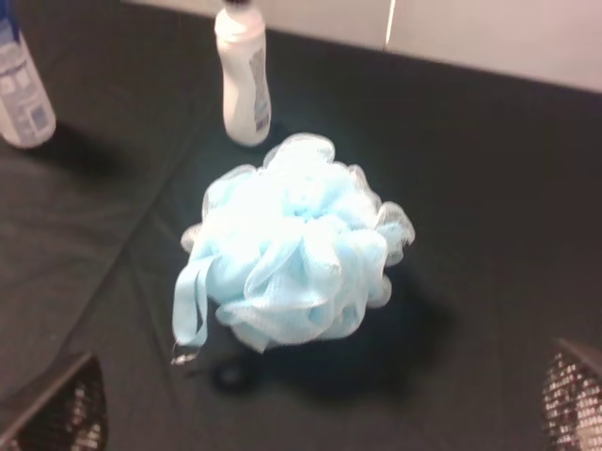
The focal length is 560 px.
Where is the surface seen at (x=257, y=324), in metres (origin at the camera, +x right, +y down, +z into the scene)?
(-0.026, 0.059, 0.352)

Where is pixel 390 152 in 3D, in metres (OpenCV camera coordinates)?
(0.089, -0.075, 0.551)

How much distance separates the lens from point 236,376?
1.325ft

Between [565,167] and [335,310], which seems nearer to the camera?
[335,310]

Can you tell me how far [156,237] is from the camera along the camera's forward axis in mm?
472

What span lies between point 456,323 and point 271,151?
8.89 inches

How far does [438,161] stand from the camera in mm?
546

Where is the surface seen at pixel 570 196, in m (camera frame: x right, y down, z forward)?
(0.249, -0.030, 0.524)

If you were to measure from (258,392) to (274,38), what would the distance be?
424 millimetres

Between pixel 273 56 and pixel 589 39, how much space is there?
0.33 m

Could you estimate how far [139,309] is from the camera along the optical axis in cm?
43.0

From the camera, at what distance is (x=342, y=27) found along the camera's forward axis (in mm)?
645

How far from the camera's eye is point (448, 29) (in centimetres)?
61.2

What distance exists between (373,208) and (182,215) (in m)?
0.18

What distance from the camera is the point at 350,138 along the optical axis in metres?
0.56

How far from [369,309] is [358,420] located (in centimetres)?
8.7

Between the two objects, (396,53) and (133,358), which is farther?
(396,53)

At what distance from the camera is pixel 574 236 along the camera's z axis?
49.6 centimetres

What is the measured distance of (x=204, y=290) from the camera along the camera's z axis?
0.34 meters

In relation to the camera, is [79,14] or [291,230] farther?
[79,14]

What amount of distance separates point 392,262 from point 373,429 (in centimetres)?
11.4
